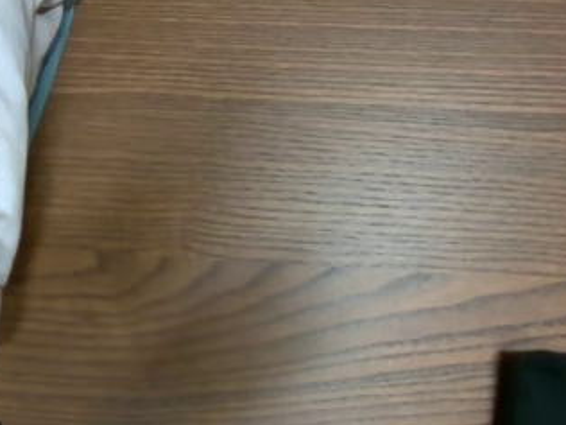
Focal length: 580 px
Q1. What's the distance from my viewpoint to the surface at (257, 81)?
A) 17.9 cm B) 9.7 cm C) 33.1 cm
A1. C) 33.1 cm

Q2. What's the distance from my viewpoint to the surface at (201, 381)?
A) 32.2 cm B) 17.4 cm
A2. A) 32.2 cm

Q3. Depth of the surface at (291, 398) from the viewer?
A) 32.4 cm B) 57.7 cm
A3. A) 32.4 cm

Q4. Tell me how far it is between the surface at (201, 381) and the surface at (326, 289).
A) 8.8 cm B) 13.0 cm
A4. A) 8.8 cm

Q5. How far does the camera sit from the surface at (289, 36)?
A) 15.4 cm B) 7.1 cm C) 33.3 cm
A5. C) 33.3 cm

